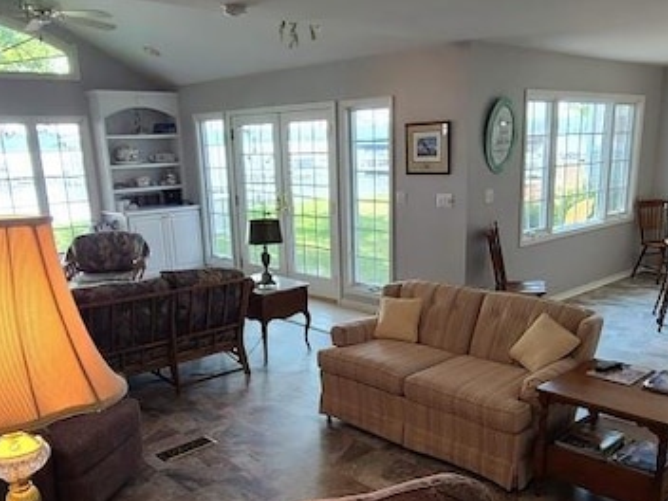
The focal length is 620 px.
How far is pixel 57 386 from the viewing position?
967mm

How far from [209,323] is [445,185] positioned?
254 cm

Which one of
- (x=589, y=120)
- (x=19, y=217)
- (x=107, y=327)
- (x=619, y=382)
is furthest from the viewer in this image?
(x=589, y=120)

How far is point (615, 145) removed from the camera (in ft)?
25.0

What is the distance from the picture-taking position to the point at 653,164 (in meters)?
8.10

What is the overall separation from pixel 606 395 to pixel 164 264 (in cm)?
684

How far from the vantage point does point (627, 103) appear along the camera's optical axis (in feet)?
24.9

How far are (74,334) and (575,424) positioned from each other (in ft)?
9.33

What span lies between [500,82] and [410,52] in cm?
86

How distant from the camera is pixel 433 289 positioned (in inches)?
159

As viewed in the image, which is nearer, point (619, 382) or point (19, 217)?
point (19, 217)

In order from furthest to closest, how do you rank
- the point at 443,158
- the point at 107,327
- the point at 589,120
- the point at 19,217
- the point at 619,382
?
the point at 589,120 → the point at 443,158 → the point at 107,327 → the point at 619,382 → the point at 19,217

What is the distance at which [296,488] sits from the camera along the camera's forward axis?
3.13 m

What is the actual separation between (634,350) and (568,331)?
7.17 ft

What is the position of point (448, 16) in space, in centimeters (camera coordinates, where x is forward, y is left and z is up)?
(439, -77, 154)

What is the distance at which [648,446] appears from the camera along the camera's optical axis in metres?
2.86

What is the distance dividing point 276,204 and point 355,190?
4.38 ft

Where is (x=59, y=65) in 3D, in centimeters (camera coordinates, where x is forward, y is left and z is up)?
(803, 335, 222)

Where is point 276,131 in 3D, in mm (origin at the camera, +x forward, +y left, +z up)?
(7513, 670, 1350)

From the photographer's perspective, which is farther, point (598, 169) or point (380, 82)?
point (598, 169)

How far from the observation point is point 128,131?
8718 mm

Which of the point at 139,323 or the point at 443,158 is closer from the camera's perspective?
the point at 139,323

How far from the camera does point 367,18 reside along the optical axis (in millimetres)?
4426
